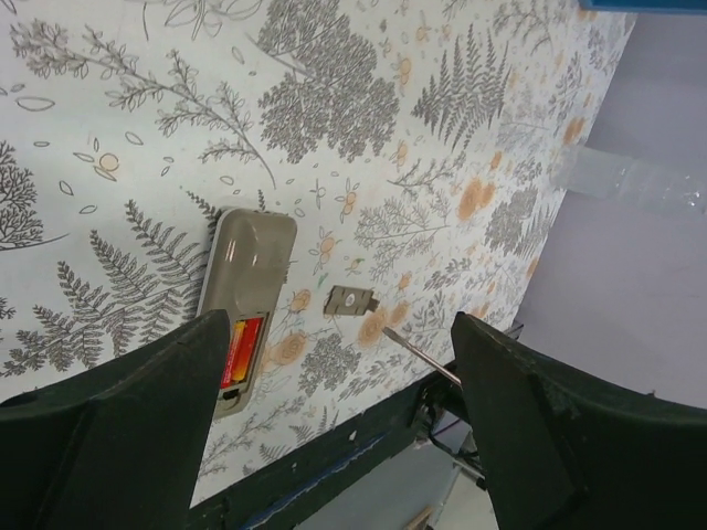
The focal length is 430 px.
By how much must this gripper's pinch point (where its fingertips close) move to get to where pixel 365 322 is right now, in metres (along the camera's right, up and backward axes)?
(0.019, -0.030, -0.240)

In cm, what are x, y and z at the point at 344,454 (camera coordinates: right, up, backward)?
(-0.1, -20.4, -47.5)

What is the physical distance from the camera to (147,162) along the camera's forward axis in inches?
7.42

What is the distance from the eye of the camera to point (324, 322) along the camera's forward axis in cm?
34.1

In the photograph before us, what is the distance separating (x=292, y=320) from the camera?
309 mm

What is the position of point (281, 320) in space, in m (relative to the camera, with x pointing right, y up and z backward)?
(-0.044, -0.036, -0.300)

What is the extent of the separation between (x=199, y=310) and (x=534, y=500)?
19.1cm

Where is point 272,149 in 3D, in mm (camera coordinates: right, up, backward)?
(-40, 65, -236)

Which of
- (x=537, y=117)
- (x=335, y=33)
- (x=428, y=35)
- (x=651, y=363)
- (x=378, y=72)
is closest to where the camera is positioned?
(x=335, y=33)

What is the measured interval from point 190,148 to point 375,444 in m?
0.437

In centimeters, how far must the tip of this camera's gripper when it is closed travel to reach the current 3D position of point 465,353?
4.3

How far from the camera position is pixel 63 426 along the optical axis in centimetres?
6.2

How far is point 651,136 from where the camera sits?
0.688 meters

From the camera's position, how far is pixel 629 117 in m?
0.705

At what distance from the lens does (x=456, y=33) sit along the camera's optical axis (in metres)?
0.321

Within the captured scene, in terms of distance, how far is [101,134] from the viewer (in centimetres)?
17.0

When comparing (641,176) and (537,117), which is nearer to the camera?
(537,117)

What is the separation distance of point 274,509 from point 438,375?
0.289m

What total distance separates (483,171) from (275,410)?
312 millimetres

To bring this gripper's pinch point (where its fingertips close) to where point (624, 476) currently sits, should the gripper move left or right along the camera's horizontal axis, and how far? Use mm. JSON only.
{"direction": "right", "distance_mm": 40}

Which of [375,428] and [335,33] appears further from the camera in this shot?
[375,428]

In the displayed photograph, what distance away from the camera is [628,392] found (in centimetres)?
8.2

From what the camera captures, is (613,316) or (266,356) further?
(613,316)

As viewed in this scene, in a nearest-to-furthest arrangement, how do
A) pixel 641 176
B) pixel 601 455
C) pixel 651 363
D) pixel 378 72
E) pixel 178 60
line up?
pixel 601 455
pixel 178 60
pixel 378 72
pixel 641 176
pixel 651 363

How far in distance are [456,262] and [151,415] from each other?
0.437 m

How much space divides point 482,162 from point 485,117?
0.050 meters

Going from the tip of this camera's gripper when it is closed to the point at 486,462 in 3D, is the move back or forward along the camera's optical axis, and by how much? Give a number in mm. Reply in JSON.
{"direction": "back", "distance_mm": 36}
